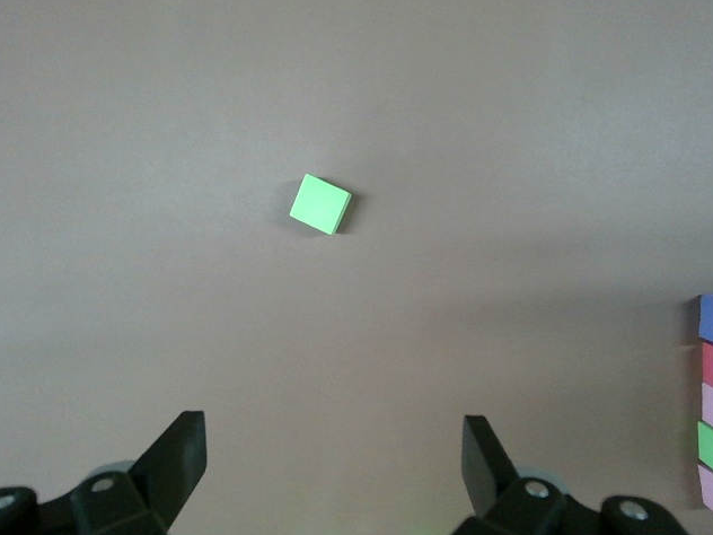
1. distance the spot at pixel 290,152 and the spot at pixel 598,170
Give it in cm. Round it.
Approximately 43 centimeters.
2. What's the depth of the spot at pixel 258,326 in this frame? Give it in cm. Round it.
Maybe 65 centimeters.
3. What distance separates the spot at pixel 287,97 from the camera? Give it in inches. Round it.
The spot at pixel 287,97 sits about 24 inches away.
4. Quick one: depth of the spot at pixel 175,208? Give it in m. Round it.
Estimated at 0.64 meters.
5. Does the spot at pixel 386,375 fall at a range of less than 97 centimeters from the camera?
yes
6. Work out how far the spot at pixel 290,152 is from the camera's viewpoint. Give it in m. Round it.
The spot at pixel 290,152 sits about 0.62 meters away.
